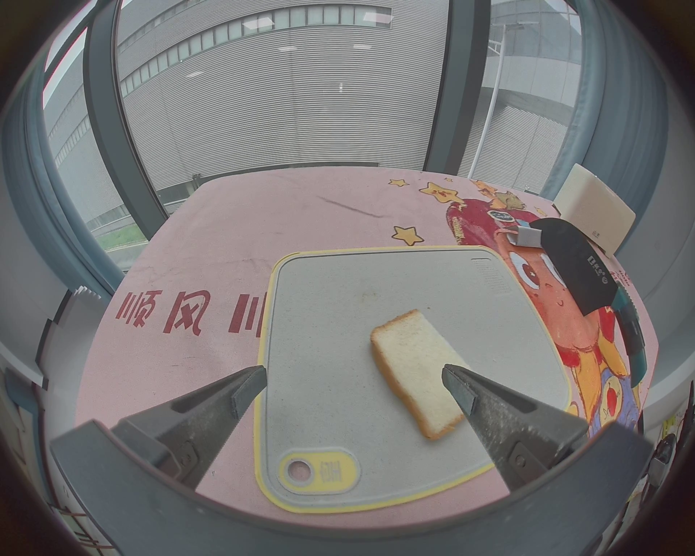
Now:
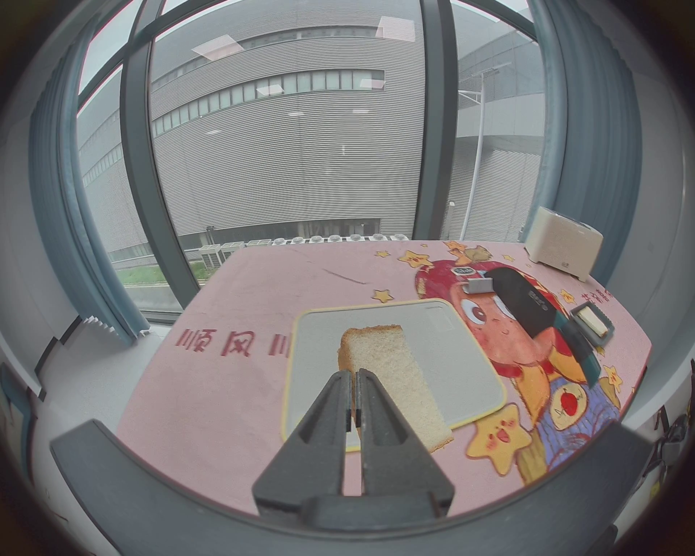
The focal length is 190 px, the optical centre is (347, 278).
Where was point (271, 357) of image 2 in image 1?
[233, 336]
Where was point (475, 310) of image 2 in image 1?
[525, 268]
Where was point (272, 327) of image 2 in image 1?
[237, 282]
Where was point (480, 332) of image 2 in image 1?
[537, 300]
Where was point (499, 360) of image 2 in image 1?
[561, 342]
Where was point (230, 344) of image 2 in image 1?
[176, 312]
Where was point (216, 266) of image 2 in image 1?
hidden
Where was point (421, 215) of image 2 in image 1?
[436, 151]
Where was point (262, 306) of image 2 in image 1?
[226, 251]
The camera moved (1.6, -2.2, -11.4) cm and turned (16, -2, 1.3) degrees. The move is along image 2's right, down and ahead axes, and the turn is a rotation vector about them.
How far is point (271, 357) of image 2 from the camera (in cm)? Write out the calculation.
Same point in image 1: (233, 336)
Lens distortion: too large to triangulate
Estimated depth ≈ 23.1 cm
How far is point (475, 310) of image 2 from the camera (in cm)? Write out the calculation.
Same point in image 1: (525, 268)
Lens distortion: too large to triangulate
Estimated depth ≈ 29.5 cm
